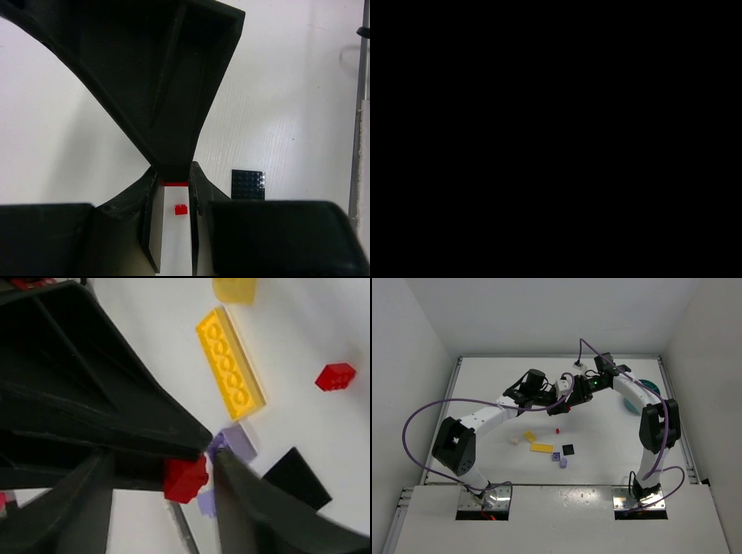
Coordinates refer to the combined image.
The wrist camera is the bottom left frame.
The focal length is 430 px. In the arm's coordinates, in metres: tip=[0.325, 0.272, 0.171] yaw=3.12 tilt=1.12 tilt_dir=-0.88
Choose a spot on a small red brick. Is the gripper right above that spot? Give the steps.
Small red brick: pixel (185, 477)
Spot straight below the gripper: (162, 457)
Error right in the image ≈ 0.001 m
Error up in the image ≈ -0.008 m
Image right, in the arm's axes = (cos(yaw), sin(yaw)) = (cos(3.12), sin(3.12)) = (-1.000, 0.022)
Image up, in the arm's axes = (-sin(yaw), cos(yaw)) = (-0.022, -1.000)
Move = error right × image right + error up × image up = 0.001 × (-1.000, 0.022) + (-0.008) × (-0.022, -1.000) = (-0.001, 0.008) m
Target = tip + move = (0.325, 0.272) + (-0.001, 0.008) = (0.324, 0.280) m
Distance to move = √((-0.001)² + 0.008²) = 0.008 m
Lined up (within 0.02 m)? 0.008 < 0.02, so yes
